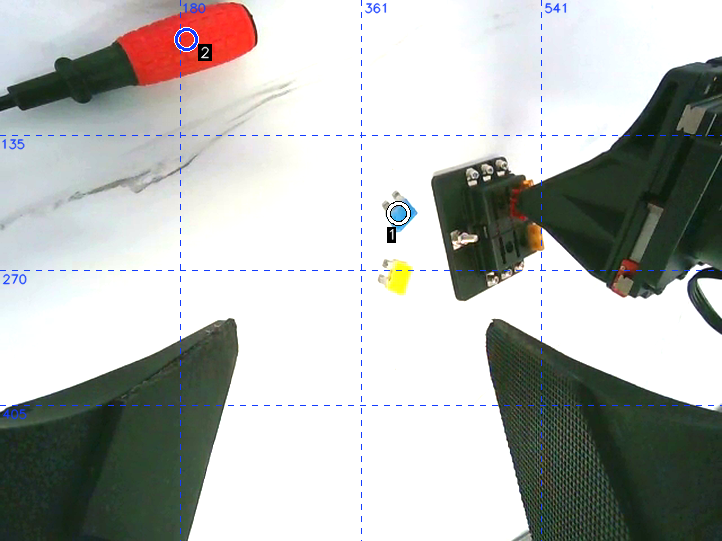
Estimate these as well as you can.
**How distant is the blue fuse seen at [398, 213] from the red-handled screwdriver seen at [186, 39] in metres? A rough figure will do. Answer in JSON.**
{"value_m": 0.14}

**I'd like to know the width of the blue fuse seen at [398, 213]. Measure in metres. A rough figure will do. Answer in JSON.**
{"value_m": 0.02}

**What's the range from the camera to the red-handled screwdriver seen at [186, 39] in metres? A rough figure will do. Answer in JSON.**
{"value_m": 0.18}

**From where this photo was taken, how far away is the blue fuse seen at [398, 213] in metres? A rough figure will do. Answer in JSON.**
{"value_m": 0.27}

